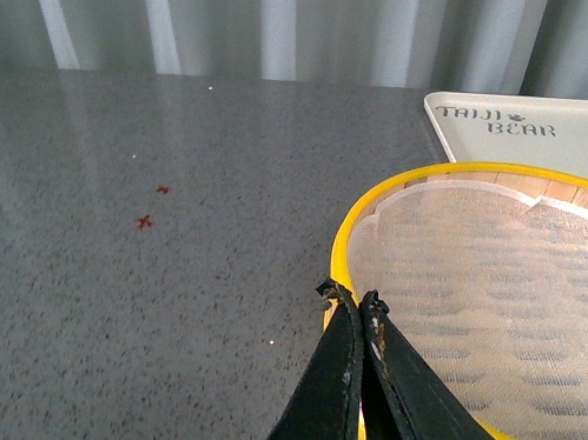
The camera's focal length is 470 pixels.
Prompt: How much larger is the depth of the spot at (154,42) than that of the spot at (567,228)?
Response: ~0.326 metres.

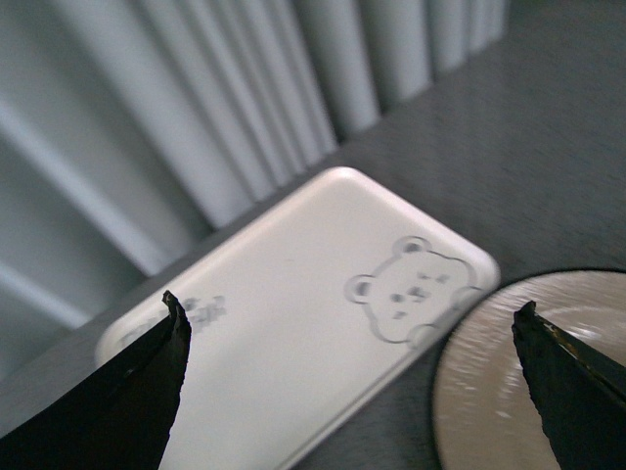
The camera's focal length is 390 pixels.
Prompt: How much larger is the depth of the spot at (483,57) than that of the spot at (407,452)?
Response: ~0.257 metres.

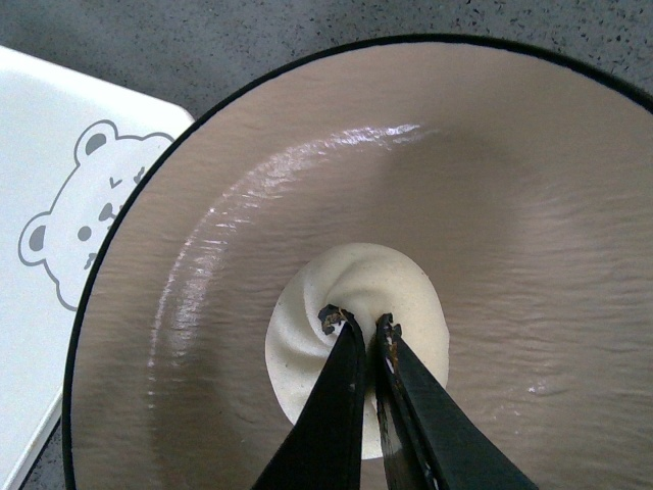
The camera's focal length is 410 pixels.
Prompt: How much larger is the depth of the spot at (248,458) than that of the spot at (605,251)?
Response: ~0.023 metres.

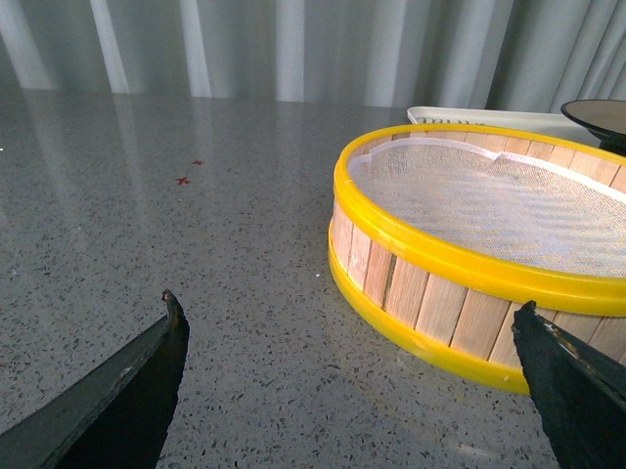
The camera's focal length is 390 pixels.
Prompt: How much larger is the depth of the spot at (515,51) than that of the spot at (441,217)?
Response: ~0.379 metres.

